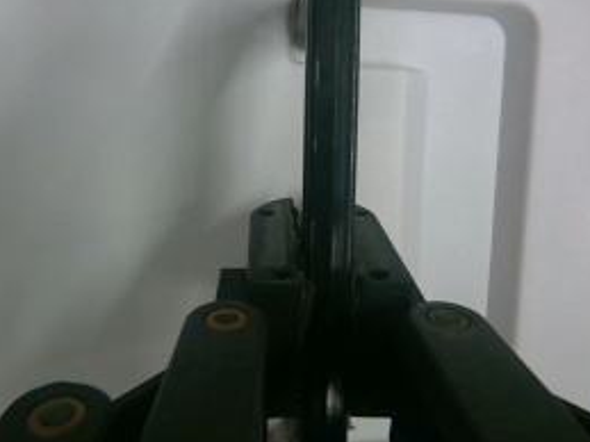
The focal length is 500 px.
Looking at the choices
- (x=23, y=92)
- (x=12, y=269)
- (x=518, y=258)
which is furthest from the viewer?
(x=518, y=258)

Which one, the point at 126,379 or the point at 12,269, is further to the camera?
the point at 12,269

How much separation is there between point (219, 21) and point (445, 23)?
0.049 meters

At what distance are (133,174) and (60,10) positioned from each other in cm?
3.5

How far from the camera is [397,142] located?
111mm

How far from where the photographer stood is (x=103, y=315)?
0.105 m

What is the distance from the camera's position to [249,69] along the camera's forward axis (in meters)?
0.117

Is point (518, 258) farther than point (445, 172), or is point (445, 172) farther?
point (518, 258)

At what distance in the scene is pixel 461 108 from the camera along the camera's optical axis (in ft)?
0.374

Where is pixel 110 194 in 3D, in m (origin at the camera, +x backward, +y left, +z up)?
(-0.100, 0.038, 0.005)

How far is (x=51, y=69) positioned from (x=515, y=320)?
0.487ft

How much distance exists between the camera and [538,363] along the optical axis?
164mm

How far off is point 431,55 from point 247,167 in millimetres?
48

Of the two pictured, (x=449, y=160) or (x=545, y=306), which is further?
(x=545, y=306)

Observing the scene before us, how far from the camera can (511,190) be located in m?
0.153

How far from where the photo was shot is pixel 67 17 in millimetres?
94

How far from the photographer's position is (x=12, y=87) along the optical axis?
0.098m

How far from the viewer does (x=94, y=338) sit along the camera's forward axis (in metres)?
0.107

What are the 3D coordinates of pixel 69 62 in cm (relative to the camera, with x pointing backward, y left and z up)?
(-9.5, 4.5, 3.1)

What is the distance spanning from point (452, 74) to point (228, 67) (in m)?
0.050

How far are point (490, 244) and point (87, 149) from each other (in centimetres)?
11.9

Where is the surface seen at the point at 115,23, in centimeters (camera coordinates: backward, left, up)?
(-9.6, 3.6, 3.9)

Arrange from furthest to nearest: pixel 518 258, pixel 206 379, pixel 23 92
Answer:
pixel 518 258 > pixel 23 92 > pixel 206 379
